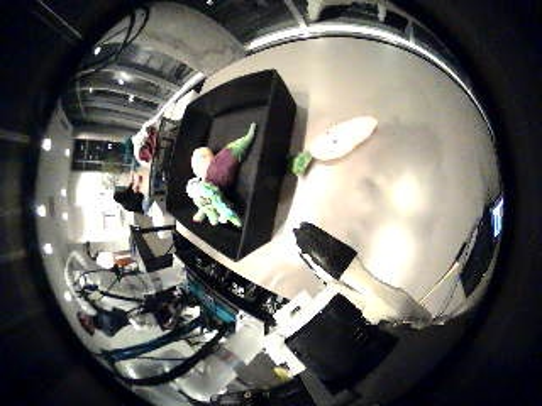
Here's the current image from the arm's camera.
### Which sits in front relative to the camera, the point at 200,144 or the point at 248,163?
The point at 248,163.

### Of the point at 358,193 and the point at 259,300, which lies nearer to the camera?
The point at 358,193.

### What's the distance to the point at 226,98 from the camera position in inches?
12.5 in.

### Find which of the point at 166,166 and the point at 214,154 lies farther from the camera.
The point at 166,166.

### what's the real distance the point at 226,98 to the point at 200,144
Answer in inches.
8.5 in.

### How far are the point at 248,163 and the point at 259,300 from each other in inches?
29.1 in.

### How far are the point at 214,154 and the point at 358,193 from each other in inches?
19.1 in.

